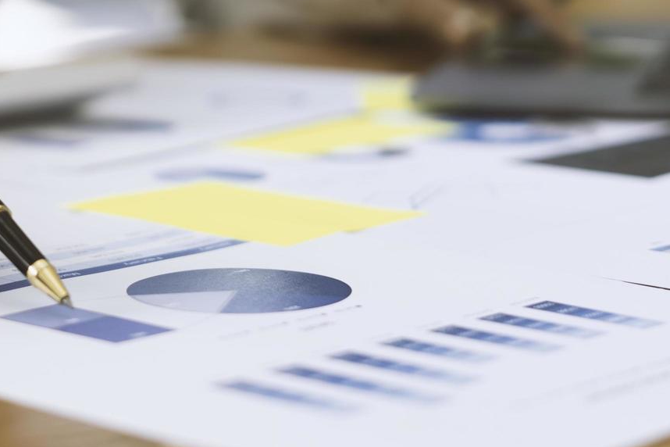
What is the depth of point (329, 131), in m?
1.069
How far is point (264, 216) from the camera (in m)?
0.908
